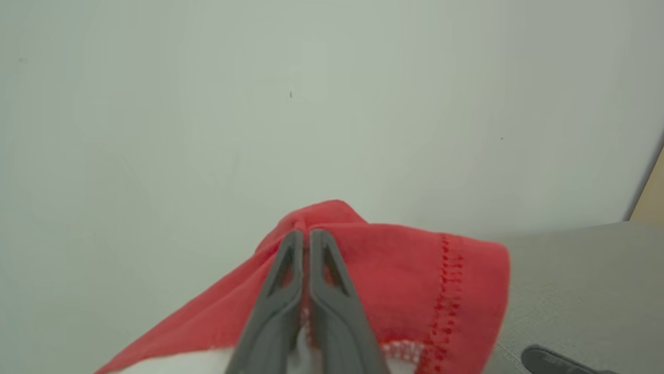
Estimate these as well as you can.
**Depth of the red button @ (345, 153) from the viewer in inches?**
not in frame

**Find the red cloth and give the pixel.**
(405, 272)

